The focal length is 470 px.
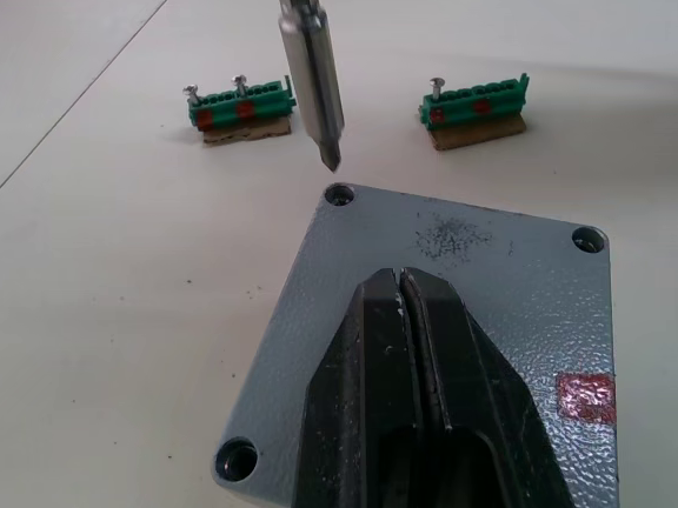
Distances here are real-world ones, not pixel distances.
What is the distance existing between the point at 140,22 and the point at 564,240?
0.30 meters

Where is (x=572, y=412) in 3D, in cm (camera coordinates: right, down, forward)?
(4.6, 3.1, 8.9)

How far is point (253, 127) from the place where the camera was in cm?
22.3

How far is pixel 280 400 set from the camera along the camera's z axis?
0.308 feet

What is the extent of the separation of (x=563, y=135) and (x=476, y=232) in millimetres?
135

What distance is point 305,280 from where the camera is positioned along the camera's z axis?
0.351ft

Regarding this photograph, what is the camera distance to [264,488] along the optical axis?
84 millimetres

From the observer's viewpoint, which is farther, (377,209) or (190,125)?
(190,125)

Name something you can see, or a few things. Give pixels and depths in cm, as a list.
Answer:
- lid (506, 300): 10.0 cm

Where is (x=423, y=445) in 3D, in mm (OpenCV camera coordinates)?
(11, 25, 61)

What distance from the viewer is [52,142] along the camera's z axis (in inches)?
9.33

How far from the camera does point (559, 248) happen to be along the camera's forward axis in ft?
0.35

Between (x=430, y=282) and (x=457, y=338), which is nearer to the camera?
(x=457, y=338)

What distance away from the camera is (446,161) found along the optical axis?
20.8 cm

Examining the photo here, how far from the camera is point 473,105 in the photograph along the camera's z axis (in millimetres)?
202

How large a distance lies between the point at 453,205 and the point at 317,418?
69mm

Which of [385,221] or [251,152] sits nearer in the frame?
[385,221]

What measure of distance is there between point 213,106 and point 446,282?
6.29 inches
